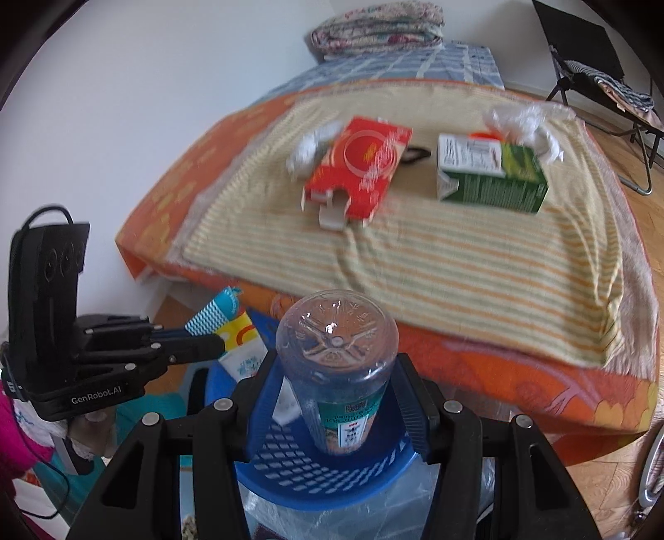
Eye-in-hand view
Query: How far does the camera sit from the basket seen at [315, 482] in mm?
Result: 236 mm.
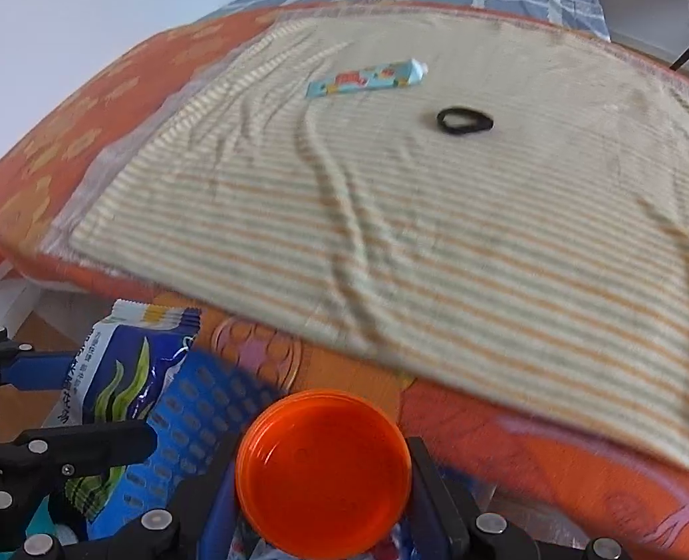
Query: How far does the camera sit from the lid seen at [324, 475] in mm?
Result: 97 mm.
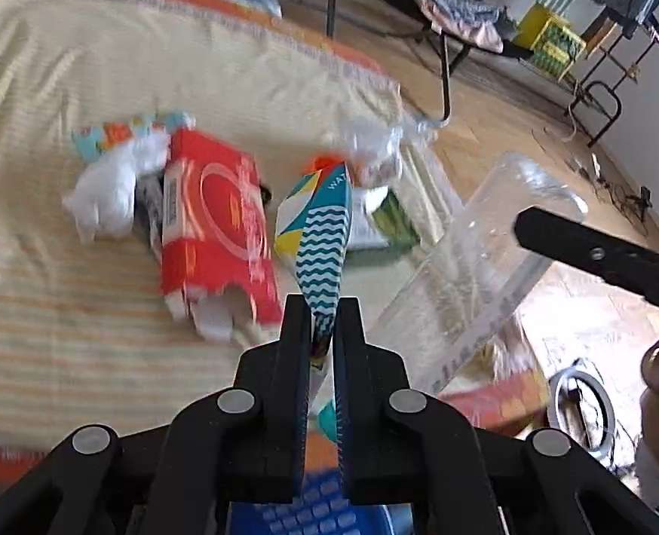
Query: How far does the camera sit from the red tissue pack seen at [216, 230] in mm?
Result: 305 mm.
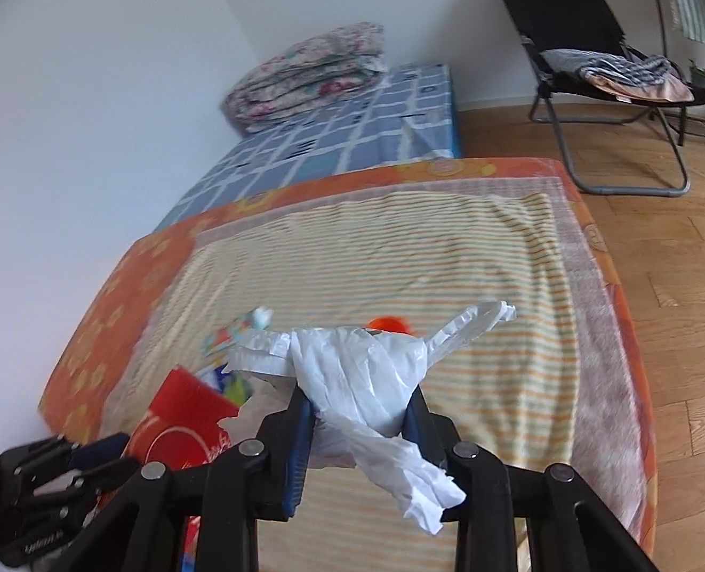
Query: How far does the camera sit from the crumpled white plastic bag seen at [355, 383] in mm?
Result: 102 mm.
